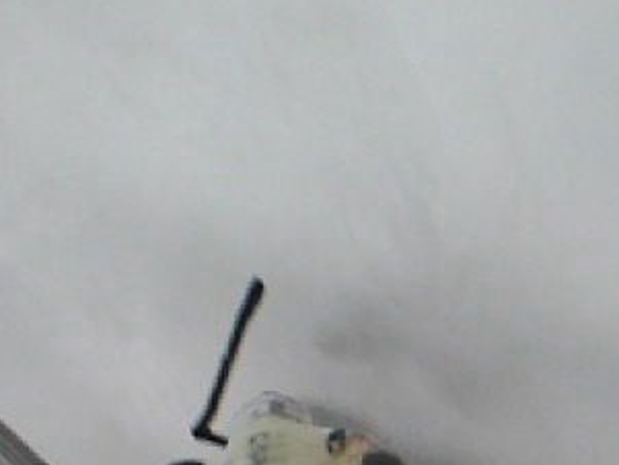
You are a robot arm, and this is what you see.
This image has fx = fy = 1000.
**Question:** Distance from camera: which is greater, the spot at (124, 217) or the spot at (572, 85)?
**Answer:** The spot at (124, 217).

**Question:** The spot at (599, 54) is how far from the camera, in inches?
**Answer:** 7.1 inches.

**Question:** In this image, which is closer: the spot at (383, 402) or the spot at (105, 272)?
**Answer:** The spot at (383, 402).

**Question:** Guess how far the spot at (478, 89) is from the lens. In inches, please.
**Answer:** 7.6 inches.

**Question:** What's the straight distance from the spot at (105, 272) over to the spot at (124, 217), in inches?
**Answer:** 0.7 inches.

